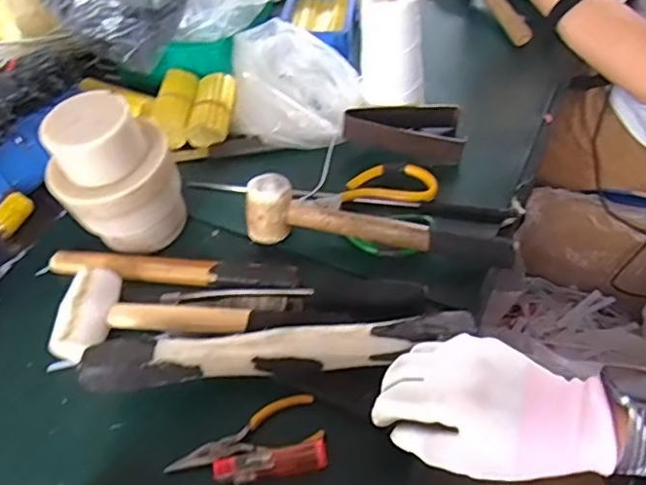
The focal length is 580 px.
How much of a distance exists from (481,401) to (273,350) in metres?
0.18

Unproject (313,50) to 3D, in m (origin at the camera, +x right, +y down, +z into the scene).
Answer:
(-0.011, -0.237, 0.715)

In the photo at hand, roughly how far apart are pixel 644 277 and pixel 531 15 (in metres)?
0.50

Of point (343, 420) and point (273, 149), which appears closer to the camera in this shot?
point (343, 420)

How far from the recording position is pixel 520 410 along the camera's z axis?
1.165 ft

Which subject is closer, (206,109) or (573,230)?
(206,109)

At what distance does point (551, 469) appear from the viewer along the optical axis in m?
0.37

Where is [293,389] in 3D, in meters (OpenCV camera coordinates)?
(-0.025, 0.122, 0.483)

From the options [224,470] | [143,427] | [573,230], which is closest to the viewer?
[224,470]

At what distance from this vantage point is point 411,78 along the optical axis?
0.66 meters

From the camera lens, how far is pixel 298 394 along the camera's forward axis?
0.48 m

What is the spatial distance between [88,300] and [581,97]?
86.6cm

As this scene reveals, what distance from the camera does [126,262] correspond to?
0.58m

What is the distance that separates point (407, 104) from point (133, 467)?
0.47 m

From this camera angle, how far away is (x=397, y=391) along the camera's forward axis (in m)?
0.39

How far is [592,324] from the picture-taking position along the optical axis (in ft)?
3.47

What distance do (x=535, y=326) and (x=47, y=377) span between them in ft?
2.83

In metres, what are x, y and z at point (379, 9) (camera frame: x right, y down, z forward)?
(0.059, -0.243, 0.602)

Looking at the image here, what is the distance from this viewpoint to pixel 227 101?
722 mm

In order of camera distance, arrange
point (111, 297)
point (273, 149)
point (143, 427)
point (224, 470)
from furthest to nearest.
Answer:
point (273, 149) → point (111, 297) → point (143, 427) → point (224, 470)

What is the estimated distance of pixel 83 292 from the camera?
529mm

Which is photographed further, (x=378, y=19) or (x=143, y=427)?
(x=378, y=19)

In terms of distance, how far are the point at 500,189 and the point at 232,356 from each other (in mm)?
339
